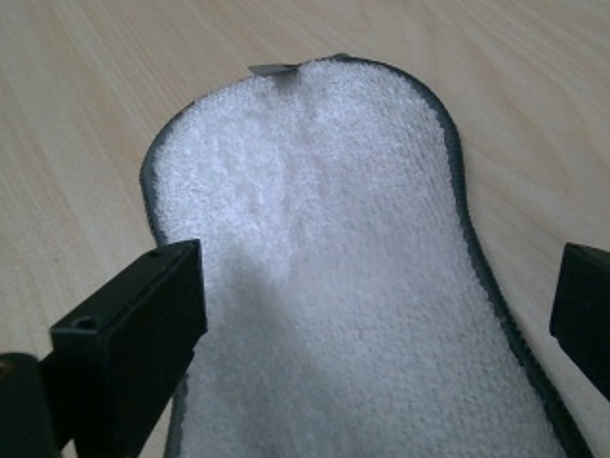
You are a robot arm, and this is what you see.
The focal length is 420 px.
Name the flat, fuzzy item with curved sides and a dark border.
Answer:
fluffy fabric pad
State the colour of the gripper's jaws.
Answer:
The gripper's jaws are black.
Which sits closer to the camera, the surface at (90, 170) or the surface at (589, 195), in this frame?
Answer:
That would be the surface at (589, 195).
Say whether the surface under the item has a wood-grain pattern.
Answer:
Yes, the surface has a wood-grain pattern.
